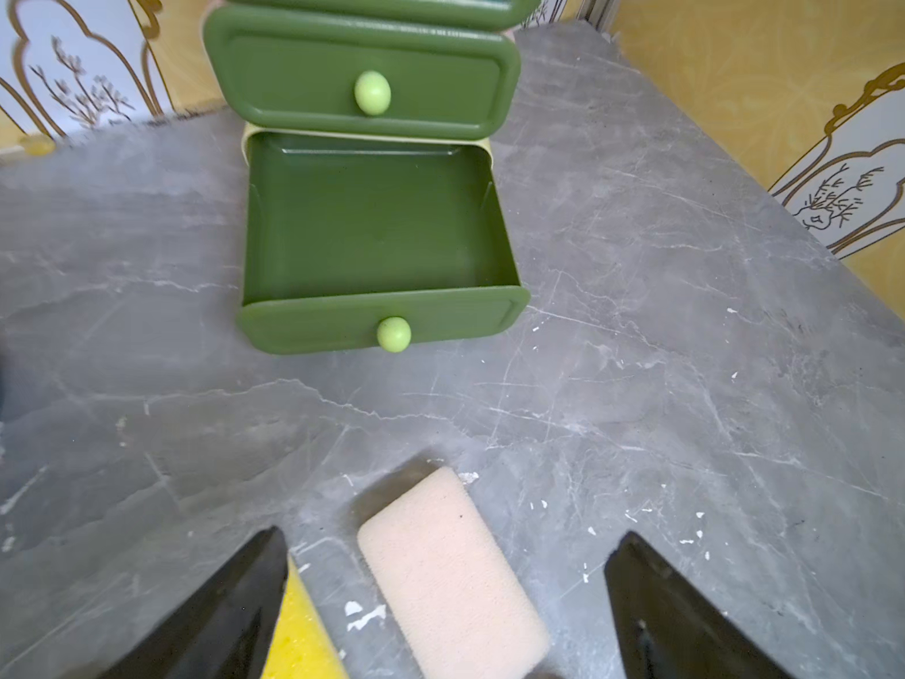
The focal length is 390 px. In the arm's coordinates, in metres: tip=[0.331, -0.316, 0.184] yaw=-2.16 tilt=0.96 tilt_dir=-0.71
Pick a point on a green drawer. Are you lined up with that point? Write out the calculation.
Green drawer: at (289, 61)
Going straight down, the gripper lands at: (398, 551)
Offset right in the picture ≈ -0.084 m
Offset up in the picture ≈ 0.247 m
Picture right, in the arm's axes = (cos(yaw), sin(yaw)) = (cos(-2.16), sin(-2.16)) = (-0.556, -0.831)
Picture up, in the arm's axes = (-sin(yaw), cos(yaw)) = (0.831, -0.556)
Move = offset right × picture right + offset up × picture up = -0.084 × (-0.556, -0.831) + 0.247 × (0.831, -0.556) = (0.252, -0.068) m
Target = tip + move = (0.331, -0.316) + (0.252, -0.068) = (0.583, -0.384) m
Length of the move = √(0.252² + (-0.068)²) = 0.261 m
Lined up (within 0.02 m)? 0.261 ≥ 0.02, so no
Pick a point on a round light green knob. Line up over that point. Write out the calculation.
Round light green knob: at (370, 89)
Going straight down, the gripper lands at: (398, 551)
Offset right in the picture ≈ -0.037 m
Offset up in the picture ≈ 0.244 m
Picture right, in the arm's axes = (cos(yaw), sin(yaw)) = (cos(-2.16), sin(-2.16)) = (-0.556, -0.831)
Picture up, in the arm's axes = (-sin(yaw), cos(yaw)) = (0.831, -0.556)
Move = offset right × picture right + offset up × picture up = -0.037 × (-0.556, -0.831) + 0.244 × (0.831, -0.556) = (0.223, -0.105) m
Target = tip + move = (0.331, -0.316) + (0.223, -0.105) = (0.554, -0.421) m
Length of the move = √(0.223² + (-0.105)²) = 0.246 m
Lined up already (within 0.02 m)? 0.246 ≥ 0.02, so no
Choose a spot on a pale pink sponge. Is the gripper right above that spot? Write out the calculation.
Pale pink sponge: at (465, 616)
Going straight down, the gripper lands at: (398, 551)
Offset right in the picture ≈ 0.041 m
Offset up in the picture ≈ -0.032 m
Picture right, in the arm's axes = (cos(yaw), sin(yaw)) = (cos(-2.16), sin(-2.16)) = (-0.556, -0.831)
Picture up, in the arm's axes = (-sin(yaw), cos(yaw)) = (0.831, -0.556)
Move = offset right × picture right + offset up × picture up = 0.041 × (-0.556, -0.831) + (-0.032) × (0.831, -0.556) = (-0.049, -0.016) m
Target = tip + move = (0.331, -0.316) + (-0.049, -0.016) = (0.282, -0.332) m
Length of the move = √((-0.049)² + (-0.016)²) = 0.052 m
Lined up (within 0.02 m)? 0.052 ≥ 0.02, so no
